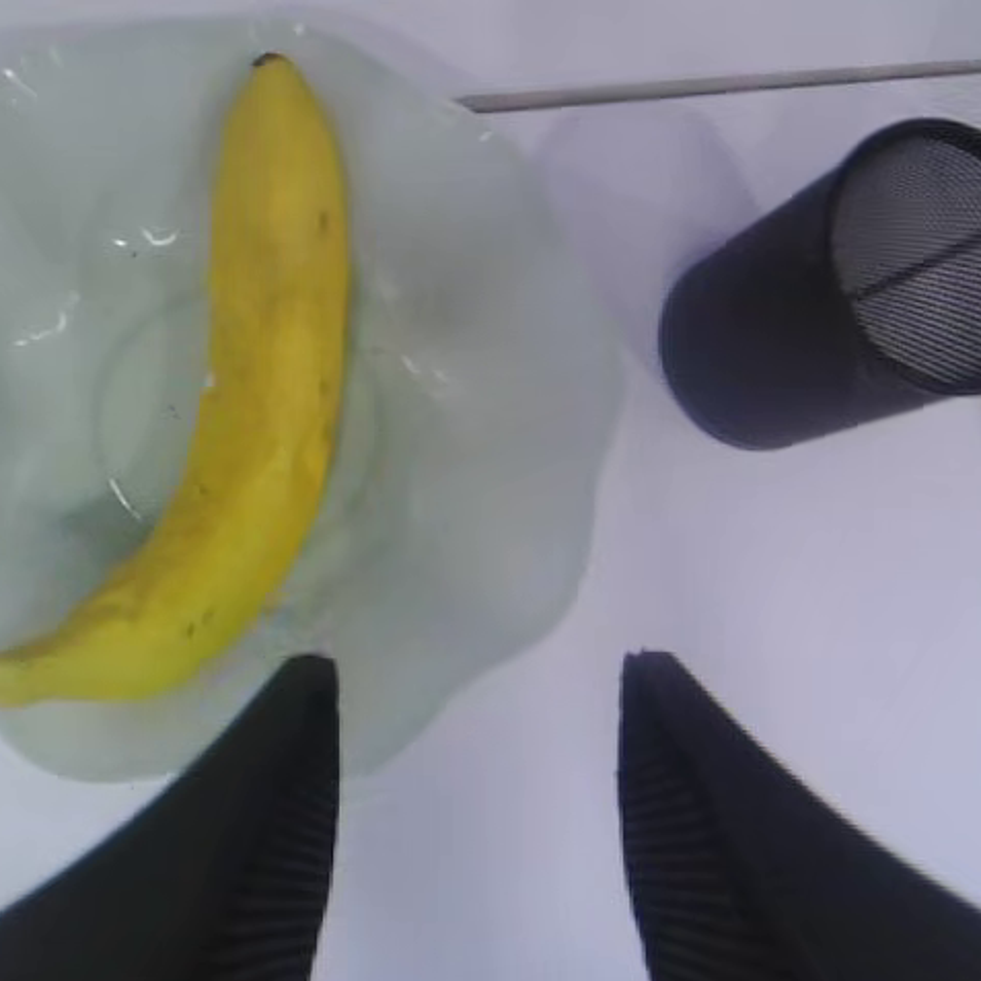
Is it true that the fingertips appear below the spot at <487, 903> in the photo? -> No.
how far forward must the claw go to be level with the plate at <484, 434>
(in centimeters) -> Looks like 19.6 centimeters.
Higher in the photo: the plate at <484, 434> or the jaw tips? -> In the photo, the plate at <484, 434> appears higher than the jaw tips.
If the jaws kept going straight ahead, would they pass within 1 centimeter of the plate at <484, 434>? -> No
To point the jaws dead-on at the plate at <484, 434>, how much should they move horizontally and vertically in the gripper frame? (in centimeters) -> You'd move 0.3 centimeters right and 3.3 centimeters down.
